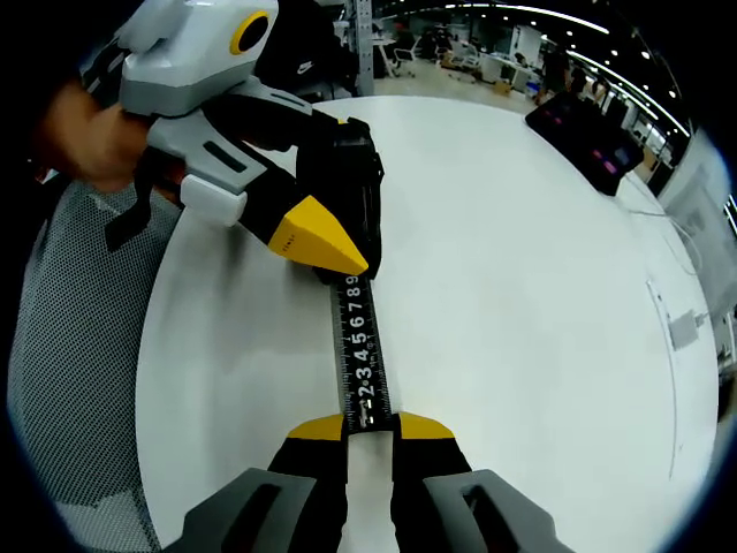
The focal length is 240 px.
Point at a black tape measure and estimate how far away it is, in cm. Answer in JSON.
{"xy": [362, 377], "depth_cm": 11.4}
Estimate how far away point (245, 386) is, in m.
0.132
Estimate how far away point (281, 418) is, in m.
0.123
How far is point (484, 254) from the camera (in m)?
0.171
